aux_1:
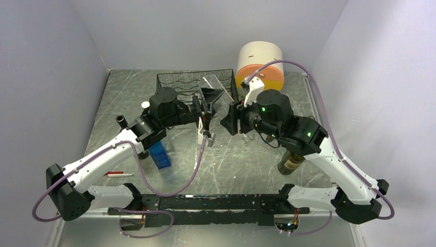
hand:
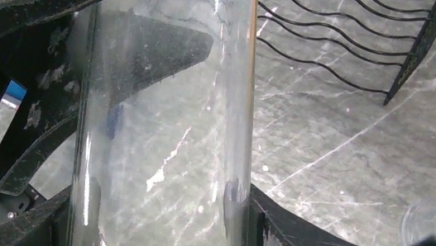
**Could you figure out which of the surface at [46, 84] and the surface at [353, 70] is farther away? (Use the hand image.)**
The surface at [353, 70]

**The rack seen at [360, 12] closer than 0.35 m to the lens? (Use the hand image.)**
No

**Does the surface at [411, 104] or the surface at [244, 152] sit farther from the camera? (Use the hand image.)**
The surface at [411, 104]

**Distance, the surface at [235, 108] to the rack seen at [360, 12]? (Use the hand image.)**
0.471 m

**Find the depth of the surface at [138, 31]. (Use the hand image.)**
0.116 m

